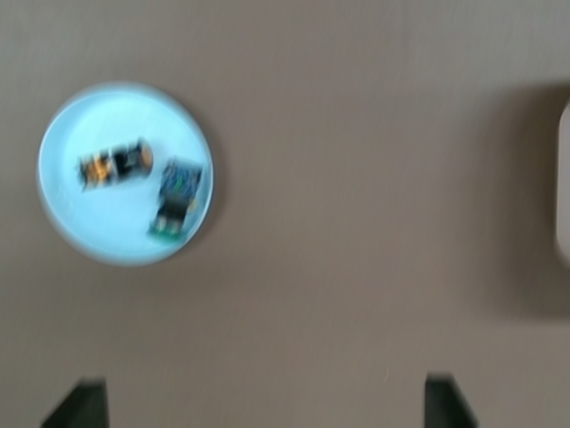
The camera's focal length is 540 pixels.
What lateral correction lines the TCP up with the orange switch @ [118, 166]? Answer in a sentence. In the left-right direction, the orange switch @ [118, 166] is displaced from the claw by 176mm to the left.
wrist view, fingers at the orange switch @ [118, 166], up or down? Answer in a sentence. The gripper, to aim squarely at the orange switch @ [118, 166], must move in the image up.
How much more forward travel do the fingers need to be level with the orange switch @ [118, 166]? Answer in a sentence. The along-axis distance from the fingertips to the orange switch @ [118, 166] works out to 378mm.
